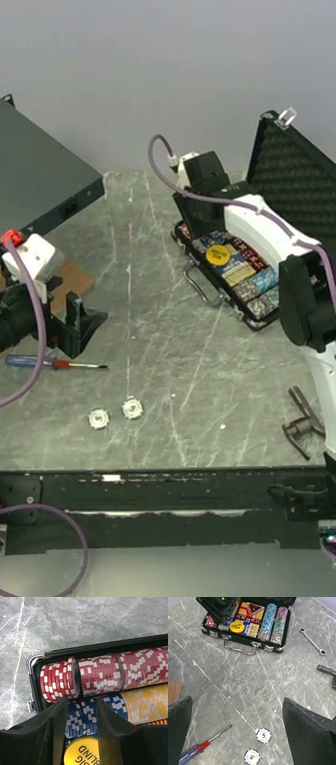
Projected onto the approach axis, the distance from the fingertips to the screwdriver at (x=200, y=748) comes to 0.026 m.
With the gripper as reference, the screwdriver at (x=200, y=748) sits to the left.
